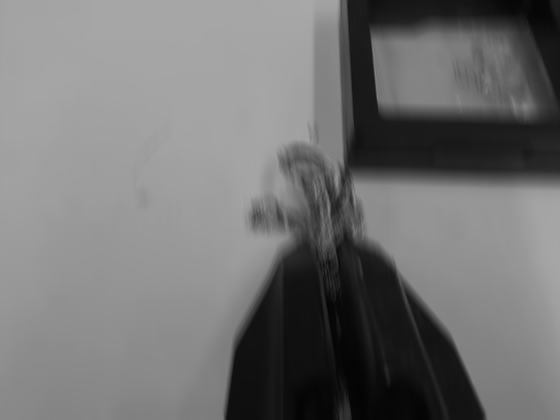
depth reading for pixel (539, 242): 4.2 inches
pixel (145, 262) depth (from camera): 4.2 inches
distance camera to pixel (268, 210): 4.4 inches
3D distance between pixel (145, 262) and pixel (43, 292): 1.1 inches
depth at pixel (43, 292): 4.2 inches
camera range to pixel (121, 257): 4.3 inches
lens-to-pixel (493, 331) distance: 3.8 inches
